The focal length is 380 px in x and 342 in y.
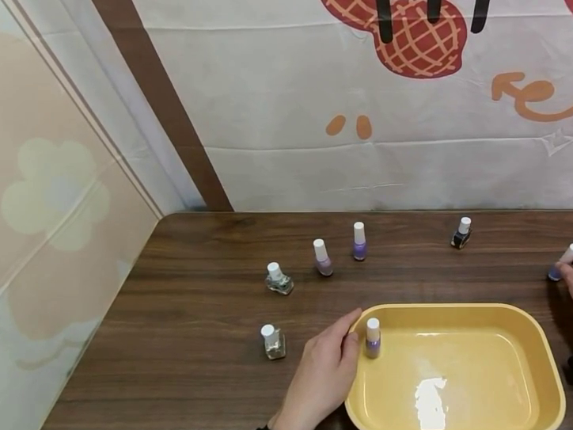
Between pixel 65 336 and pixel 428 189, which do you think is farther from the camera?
pixel 428 189

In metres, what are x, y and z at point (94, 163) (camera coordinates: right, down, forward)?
(-0.260, -0.083, 0.622)

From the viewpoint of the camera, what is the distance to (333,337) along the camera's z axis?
429mm

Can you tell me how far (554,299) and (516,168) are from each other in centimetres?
24.2

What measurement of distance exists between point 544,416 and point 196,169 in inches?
24.87

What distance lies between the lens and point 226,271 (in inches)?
25.99

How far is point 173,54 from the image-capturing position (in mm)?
503

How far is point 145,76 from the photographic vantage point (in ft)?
1.800

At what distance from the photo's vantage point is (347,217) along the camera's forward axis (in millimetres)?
709

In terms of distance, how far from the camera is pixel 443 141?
0.560m

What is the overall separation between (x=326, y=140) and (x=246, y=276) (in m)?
0.271

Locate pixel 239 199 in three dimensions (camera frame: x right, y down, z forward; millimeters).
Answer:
(-78, -32, 724)

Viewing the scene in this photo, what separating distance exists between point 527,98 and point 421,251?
31.4 cm

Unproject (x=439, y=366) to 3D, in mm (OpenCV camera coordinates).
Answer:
(198, 222, 478)

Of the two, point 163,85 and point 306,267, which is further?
point 306,267

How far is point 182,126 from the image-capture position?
0.604 meters

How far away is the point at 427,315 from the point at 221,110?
1.407 ft

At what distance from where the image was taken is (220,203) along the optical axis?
749 mm

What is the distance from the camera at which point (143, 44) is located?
0.508m

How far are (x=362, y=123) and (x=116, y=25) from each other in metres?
0.320
